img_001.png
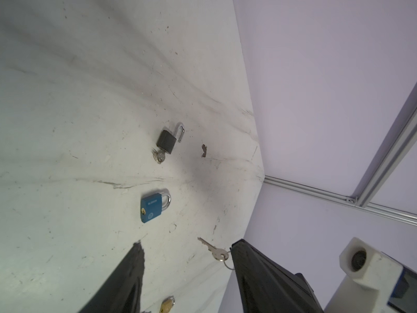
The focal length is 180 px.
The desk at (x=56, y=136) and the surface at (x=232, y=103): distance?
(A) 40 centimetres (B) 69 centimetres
A
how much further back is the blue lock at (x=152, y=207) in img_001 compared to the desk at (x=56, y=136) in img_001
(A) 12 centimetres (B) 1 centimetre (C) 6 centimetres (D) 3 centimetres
A
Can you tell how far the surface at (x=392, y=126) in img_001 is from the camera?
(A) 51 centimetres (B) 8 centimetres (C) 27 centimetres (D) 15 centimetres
A
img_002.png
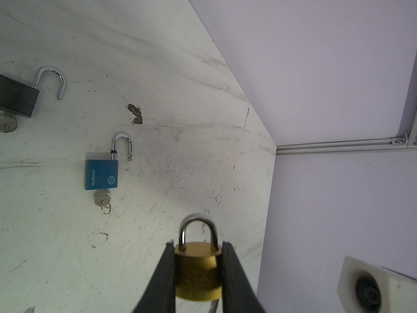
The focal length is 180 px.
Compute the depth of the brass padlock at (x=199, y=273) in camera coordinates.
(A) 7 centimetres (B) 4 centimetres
A
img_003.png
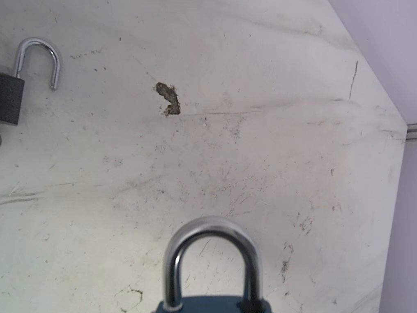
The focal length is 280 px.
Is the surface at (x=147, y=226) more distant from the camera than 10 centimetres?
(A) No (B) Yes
B
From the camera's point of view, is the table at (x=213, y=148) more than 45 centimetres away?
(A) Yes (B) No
B
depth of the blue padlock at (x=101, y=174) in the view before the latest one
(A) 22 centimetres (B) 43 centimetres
A
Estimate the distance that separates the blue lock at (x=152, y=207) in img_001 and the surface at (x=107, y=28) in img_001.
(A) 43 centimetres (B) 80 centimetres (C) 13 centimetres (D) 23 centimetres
D
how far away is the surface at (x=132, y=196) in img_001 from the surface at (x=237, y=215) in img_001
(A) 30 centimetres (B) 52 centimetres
B
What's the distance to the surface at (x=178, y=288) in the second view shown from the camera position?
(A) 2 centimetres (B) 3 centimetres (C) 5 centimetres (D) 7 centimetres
D
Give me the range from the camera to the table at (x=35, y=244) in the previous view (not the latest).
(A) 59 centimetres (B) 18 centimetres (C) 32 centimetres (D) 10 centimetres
B
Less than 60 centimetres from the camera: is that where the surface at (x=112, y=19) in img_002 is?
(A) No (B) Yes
B
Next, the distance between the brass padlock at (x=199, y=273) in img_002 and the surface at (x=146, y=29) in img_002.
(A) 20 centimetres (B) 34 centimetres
B
